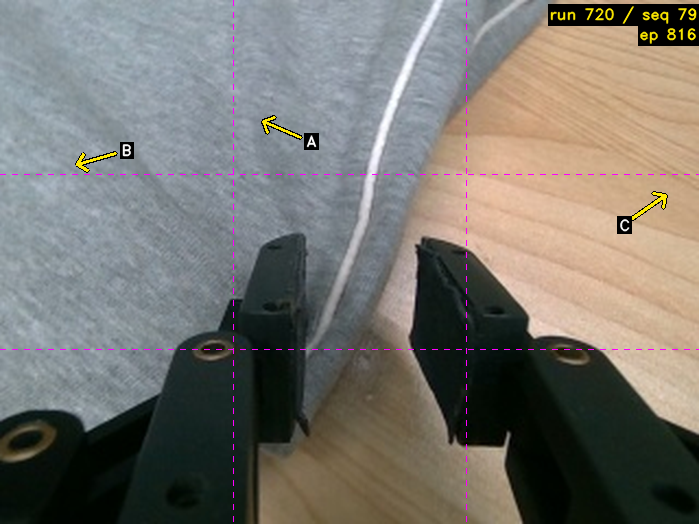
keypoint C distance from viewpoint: 14.5 cm
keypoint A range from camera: 13.3 cm
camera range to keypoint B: 12.0 cm
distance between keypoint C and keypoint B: 16.6 cm
